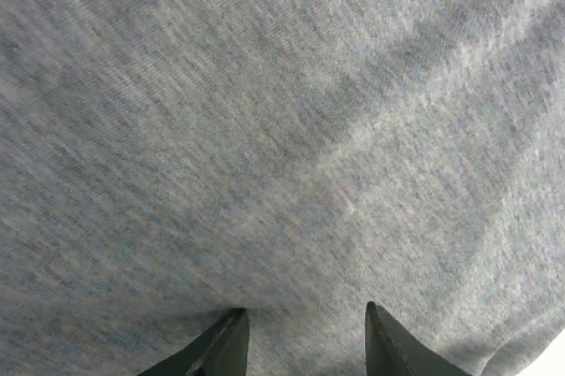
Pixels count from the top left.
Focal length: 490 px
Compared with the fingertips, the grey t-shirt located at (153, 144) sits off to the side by 3 cm to the left.
